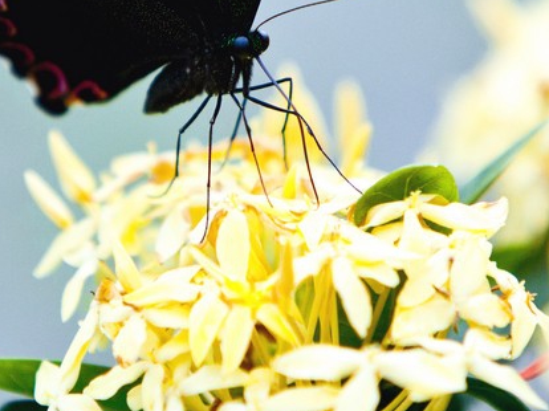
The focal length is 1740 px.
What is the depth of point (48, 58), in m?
0.289
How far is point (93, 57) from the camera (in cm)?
29.1
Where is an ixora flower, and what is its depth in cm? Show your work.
Location: (276, 306)
Edge pixels: (37, 271), (531, 334)
Size in pixels = √((531 - 37)² + (334 - 271)²) = 498 px
Actual size ≈ 6.1 cm
Depth = focal length × actual size / size in pixels = 1740 × 6.1 / 498 = 21.3 cm
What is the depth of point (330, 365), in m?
0.196
